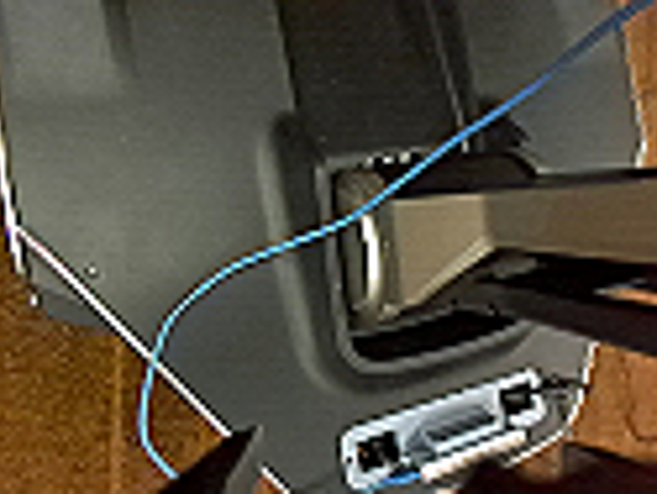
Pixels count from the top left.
* **pixel (381, 23) observed depth:** 48 cm.
* **camera proximity pixel (44, 359) vs pixel (265, 396):** Pixel (265, 396).
* **deeper of pixel (333, 396) and pixel (465, 260):** Pixel (333, 396).
